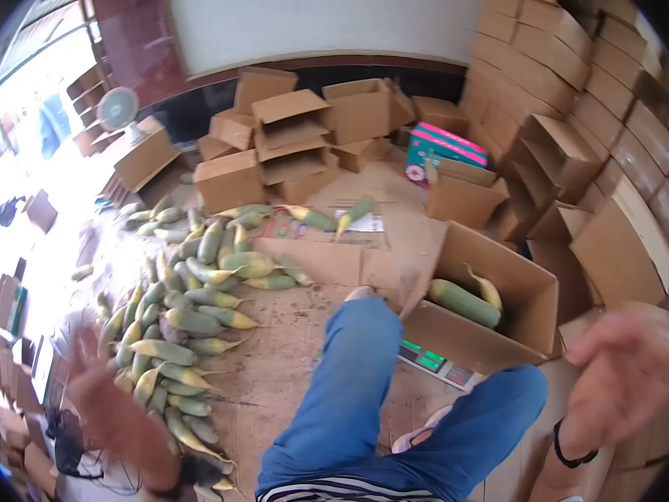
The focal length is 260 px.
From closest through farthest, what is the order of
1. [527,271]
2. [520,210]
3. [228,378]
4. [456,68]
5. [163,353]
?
[527,271]
[163,353]
[228,378]
[520,210]
[456,68]

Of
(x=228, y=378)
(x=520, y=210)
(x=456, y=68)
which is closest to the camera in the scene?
(x=228, y=378)

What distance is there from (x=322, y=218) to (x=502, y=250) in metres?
0.676

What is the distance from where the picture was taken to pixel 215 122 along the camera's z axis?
3.370 ft

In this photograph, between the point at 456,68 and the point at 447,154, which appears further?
the point at 456,68

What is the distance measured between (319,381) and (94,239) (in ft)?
4.987

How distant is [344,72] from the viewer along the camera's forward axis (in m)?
1.121

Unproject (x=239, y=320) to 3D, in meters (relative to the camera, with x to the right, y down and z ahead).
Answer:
(-0.308, 0.223, 0.775)

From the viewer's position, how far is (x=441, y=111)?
114.1cm

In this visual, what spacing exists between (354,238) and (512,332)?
65.9 cm

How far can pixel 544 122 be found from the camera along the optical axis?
654mm

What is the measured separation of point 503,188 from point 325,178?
0.797 meters

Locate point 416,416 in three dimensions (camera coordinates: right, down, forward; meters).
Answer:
(0.259, 0.518, 0.659)

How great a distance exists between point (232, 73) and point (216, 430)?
1.808 m

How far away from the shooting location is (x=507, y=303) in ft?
1.862

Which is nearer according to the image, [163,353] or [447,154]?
[163,353]

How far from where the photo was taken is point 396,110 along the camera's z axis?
111.0cm

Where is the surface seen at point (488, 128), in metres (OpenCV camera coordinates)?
(0.732, -0.585, 0.959)

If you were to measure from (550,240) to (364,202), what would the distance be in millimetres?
743

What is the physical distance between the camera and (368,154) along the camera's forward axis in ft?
3.894

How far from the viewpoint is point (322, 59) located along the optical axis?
106.4 centimetres

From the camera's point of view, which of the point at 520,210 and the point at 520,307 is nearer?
the point at 520,307

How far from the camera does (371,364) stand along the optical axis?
1.068ft
